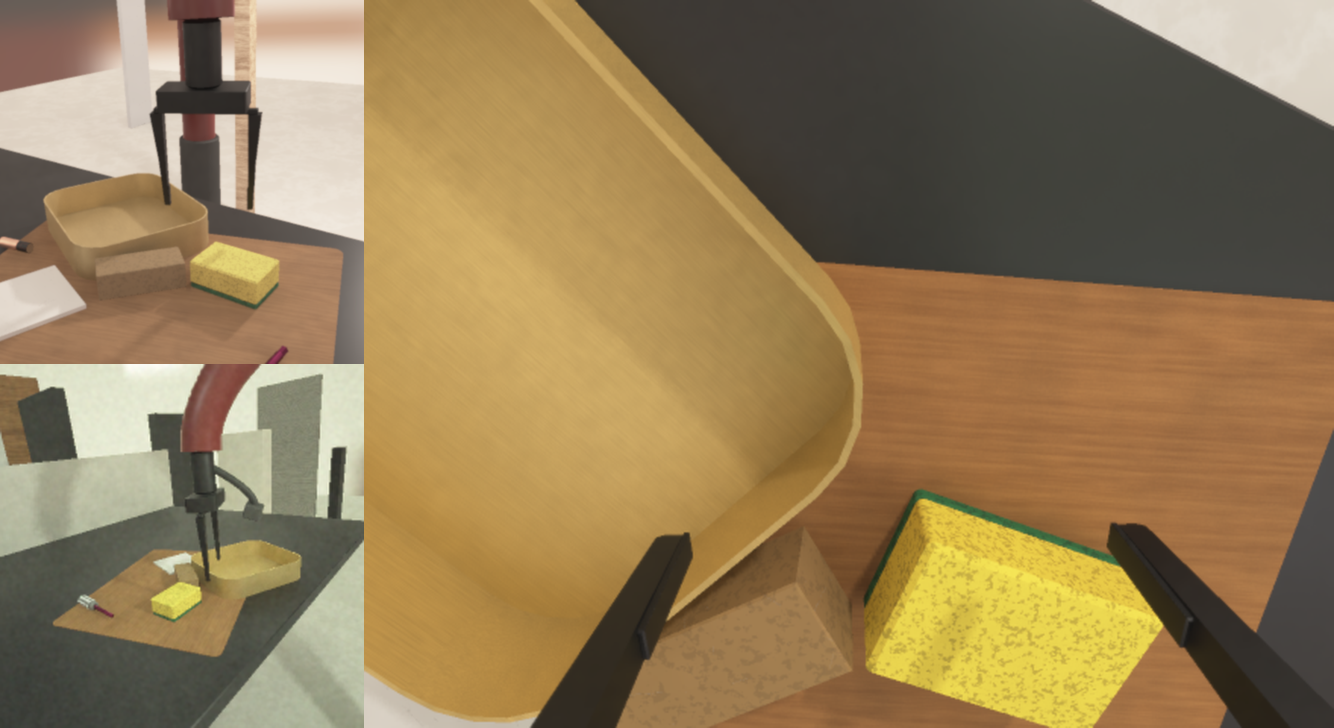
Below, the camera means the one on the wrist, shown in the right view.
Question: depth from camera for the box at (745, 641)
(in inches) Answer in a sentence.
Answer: The range from the camera to the box at (745, 641) is 6.8 inches.

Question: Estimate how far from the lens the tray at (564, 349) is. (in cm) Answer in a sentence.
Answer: From where the picture was taken, the tray at (564, 349) is about 17.3 centimetres away.

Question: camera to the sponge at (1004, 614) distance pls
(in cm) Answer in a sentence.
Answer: The range from the camera to the sponge at (1004, 614) is 16.5 centimetres.

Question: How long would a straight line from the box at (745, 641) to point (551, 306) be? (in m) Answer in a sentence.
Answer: The actual distance between the box at (745, 641) and point (551, 306) is close to 0.131 metres.

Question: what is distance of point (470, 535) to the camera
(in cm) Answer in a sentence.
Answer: The distance from the camera to point (470, 535) is 19.5 centimetres.

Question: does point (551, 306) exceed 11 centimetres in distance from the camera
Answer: yes

